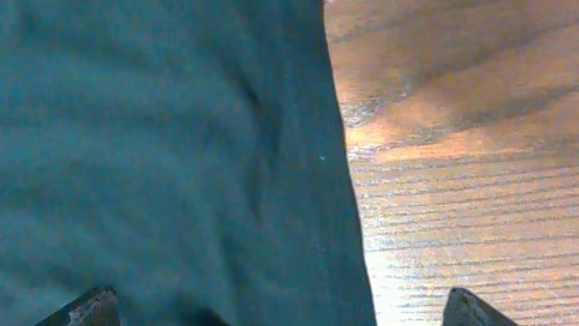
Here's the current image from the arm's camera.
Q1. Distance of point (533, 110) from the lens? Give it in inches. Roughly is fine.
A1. Looks like 7 inches.

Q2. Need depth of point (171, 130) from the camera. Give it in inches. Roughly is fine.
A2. It's roughly 9 inches from the lens.

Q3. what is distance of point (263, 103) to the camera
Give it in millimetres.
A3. 207 millimetres from the camera.

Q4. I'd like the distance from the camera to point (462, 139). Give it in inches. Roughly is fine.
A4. 7 inches from the camera.

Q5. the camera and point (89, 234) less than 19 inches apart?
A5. Yes.

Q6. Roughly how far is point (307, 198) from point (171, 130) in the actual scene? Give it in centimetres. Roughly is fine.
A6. I get 7 centimetres.

